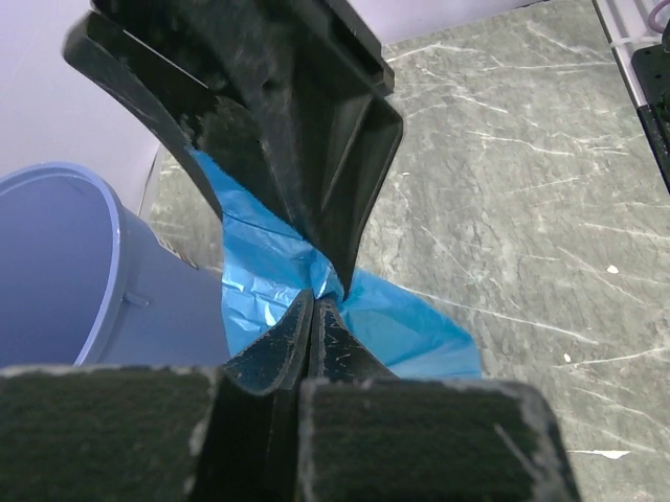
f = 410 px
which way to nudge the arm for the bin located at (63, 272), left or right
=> Left.
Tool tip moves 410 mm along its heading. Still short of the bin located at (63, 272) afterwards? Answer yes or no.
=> No.
